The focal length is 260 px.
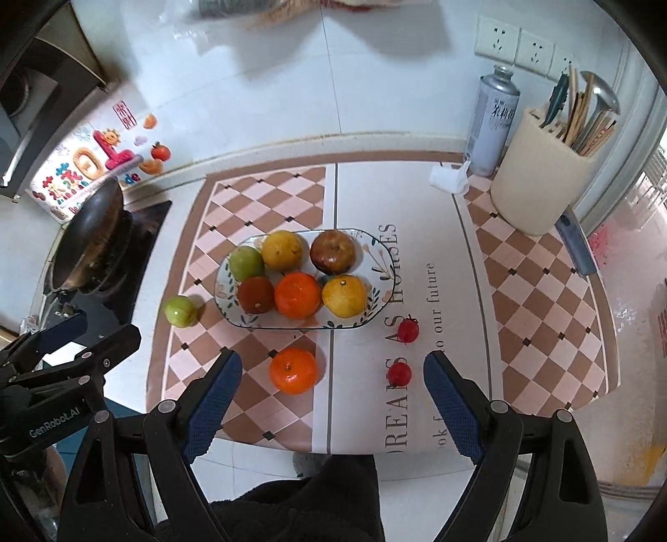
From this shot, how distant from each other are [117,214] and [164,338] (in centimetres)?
29.2

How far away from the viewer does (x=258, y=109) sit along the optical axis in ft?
1.384

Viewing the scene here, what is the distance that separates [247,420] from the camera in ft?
1.045

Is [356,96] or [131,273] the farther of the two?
[131,273]

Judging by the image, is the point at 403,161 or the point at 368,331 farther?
the point at 403,161

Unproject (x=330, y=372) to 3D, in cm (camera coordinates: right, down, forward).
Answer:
(-0.1, 12.1, 33.6)

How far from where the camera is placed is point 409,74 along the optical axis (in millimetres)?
340

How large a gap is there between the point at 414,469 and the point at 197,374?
3.254ft

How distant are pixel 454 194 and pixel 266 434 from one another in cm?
52.1

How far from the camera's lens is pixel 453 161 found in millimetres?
476

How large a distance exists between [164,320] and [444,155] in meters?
0.674

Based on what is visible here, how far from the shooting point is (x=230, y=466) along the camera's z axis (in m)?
0.932

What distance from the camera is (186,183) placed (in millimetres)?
571

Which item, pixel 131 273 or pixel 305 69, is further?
pixel 131 273

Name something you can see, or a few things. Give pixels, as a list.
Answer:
- counter (564, 354)

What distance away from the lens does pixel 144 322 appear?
412 mm

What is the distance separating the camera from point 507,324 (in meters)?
0.323

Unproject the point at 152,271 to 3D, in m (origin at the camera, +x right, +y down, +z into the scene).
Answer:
(-0.390, -0.027, 0.462)
